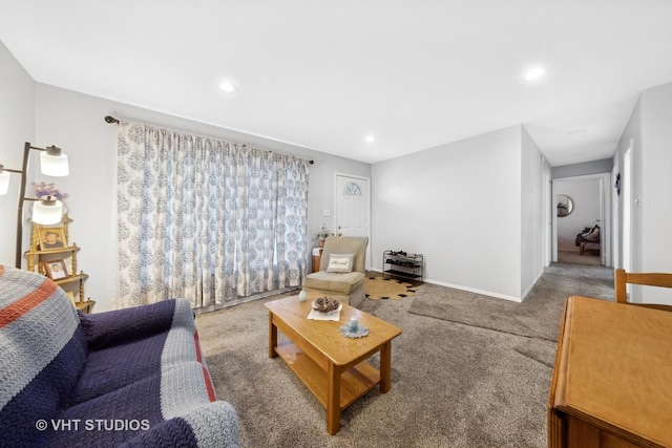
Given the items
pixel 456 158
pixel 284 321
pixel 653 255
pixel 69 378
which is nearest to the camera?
pixel 69 378

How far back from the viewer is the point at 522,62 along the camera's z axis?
1.84 m

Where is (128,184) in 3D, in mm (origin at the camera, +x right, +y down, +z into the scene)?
(-2193, -422, 2434)

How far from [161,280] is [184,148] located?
1.56 metres

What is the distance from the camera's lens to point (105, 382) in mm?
1041

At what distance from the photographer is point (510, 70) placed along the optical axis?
1.94 metres

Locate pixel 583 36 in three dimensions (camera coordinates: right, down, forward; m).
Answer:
(1.70, -1.29, 1.58)

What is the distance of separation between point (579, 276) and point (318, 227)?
16.6ft

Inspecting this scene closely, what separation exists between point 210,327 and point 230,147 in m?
2.22

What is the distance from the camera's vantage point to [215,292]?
2.92 meters

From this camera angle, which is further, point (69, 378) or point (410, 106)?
point (410, 106)

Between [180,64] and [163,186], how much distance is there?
1.33 meters

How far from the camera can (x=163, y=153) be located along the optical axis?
8.59 ft

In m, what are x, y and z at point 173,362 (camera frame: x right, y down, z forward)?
(-0.83, 0.71, 1.17)

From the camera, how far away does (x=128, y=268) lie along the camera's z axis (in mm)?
2424

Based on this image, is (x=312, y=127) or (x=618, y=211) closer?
(x=312, y=127)

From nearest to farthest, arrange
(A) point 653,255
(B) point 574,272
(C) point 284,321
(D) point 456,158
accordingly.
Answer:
(C) point 284,321, (A) point 653,255, (D) point 456,158, (B) point 574,272

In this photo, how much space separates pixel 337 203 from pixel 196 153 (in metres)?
2.43

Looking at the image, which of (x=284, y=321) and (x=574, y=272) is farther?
(x=574, y=272)

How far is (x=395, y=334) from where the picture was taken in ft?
4.96

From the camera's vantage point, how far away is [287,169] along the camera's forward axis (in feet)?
11.8

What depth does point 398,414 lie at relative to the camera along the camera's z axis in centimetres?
137

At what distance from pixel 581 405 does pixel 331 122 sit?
3061 millimetres
